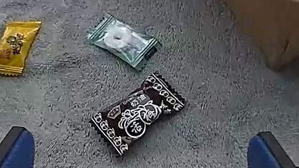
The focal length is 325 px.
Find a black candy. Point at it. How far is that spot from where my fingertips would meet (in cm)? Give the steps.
Where the fingertips would meet: at (139, 136), depth ≈ 12.9 cm
Black candy: at (138, 113), depth ≈ 17.6 cm
Ahead = object depth - fingertip depth = 17.6 - 12.9 = 4.7 cm
Right of the fingertips ≈ -0.1 cm
Down from the fingertips ≈ -0.1 cm
Total distance = √(ahead² + right² + down²) = √(4.7² + (-0.1)² + (-0.1)²) = 4.7 cm
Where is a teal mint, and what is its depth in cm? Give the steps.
Location: (123, 42)
Edge pixels: (114, 55), (131, 27)
Size in pixels = √((131 - 114)² + (55 - 27)²) = 33 px
True size ≈ 2.2 cm
Depth = focal length · true size / size in pixels = 325 · 2.2 / 33 = 21.7 cm
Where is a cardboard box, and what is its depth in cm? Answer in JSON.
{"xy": [267, 9], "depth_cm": 16.0}
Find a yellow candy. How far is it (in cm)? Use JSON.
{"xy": [13, 48], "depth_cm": 21.5}
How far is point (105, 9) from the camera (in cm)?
23.4
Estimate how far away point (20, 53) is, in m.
0.21
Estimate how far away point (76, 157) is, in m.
0.17
